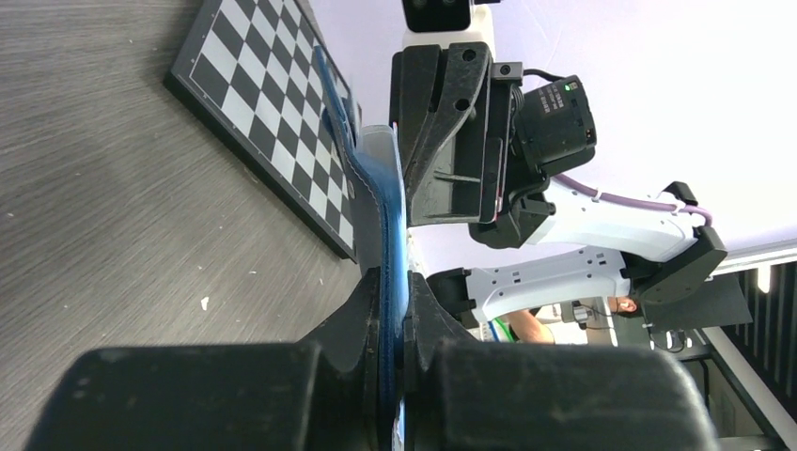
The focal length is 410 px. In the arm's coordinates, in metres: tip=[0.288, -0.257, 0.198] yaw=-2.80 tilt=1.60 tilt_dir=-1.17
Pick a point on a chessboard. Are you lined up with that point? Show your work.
Chessboard: pixel (242, 77)
Where the gripper would land if lowered vertically: (55, 366)
Offset right in the image ≈ -0.004 m
Offset up in the image ≈ 0.284 m
Image right, in the arm's axes = (cos(yaw), sin(yaw)) = (cos(-2.80), sin(-2.80)) = (-0.942, -0.335)
Image up, in the arm's axes = (-sin(yaw), cos(yaw)) = (0.335, -0.942)
Move = offset right * image right + offset up * image up = -0.004 * (-0.942, -0.335) + 0.284 * (0.335, -0.942) = (0.099, -0.266) m
New position = tip + move = (0.288, -0.257) + (0.099, -0.266) = (0.387, -0.523) m
Length of the move = sqrt(0.099^2 + (-0.266)^2) = 0.284 m
Lined up (within 0.02 m)? 0.284 >= 0.02, so no
